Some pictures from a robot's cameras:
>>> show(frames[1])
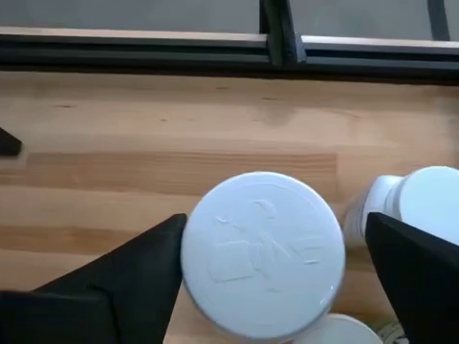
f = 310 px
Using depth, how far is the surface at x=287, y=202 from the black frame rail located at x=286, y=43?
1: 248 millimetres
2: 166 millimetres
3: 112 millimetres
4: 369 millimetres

2

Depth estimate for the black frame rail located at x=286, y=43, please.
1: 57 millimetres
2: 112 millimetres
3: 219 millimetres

3

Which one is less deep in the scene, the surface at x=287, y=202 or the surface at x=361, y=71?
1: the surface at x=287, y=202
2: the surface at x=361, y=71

1

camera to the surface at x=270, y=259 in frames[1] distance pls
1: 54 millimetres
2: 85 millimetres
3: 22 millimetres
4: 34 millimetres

2

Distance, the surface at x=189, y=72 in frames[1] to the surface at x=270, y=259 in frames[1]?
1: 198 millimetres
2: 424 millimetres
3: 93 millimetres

1

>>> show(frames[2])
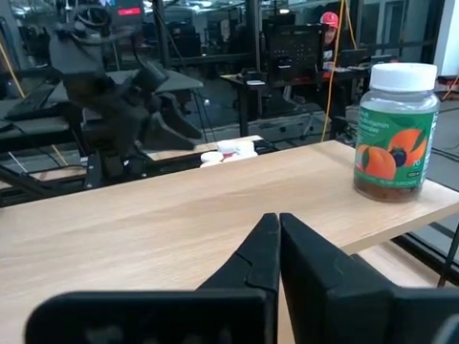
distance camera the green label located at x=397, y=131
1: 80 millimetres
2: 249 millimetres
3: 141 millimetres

2

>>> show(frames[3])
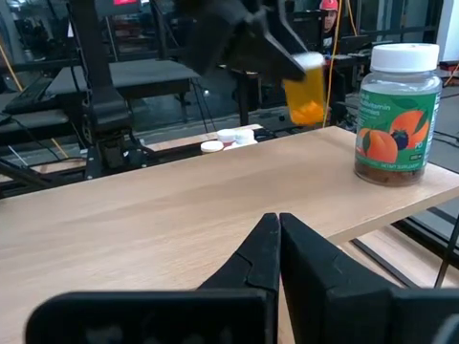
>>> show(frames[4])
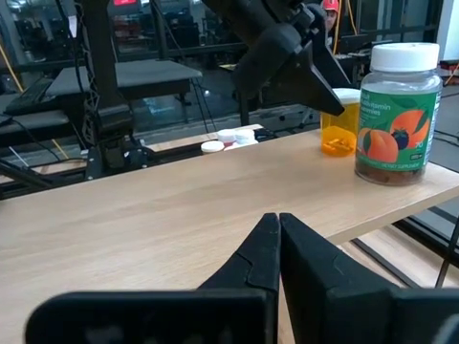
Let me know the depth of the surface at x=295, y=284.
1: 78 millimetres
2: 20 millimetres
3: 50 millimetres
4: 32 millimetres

1

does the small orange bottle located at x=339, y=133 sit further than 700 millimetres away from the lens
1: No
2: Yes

1

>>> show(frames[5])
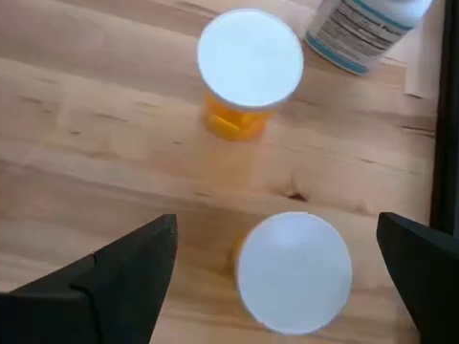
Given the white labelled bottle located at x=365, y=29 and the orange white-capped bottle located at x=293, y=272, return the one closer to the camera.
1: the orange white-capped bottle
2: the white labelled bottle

1

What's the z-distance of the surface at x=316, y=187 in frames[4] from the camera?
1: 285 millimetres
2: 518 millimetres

1

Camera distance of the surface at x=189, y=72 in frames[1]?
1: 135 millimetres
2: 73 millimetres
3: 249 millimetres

3

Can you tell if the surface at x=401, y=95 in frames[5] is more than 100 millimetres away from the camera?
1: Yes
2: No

1

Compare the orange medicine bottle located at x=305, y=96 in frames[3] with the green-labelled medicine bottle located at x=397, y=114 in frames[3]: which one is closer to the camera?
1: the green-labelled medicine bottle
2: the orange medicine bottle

1

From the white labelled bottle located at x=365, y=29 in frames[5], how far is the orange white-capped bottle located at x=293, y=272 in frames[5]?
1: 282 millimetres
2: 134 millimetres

2

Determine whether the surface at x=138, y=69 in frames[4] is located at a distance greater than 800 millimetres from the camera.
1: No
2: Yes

2

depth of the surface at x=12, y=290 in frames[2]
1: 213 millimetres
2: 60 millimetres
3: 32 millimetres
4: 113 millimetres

1

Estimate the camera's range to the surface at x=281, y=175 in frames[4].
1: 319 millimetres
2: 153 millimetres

1

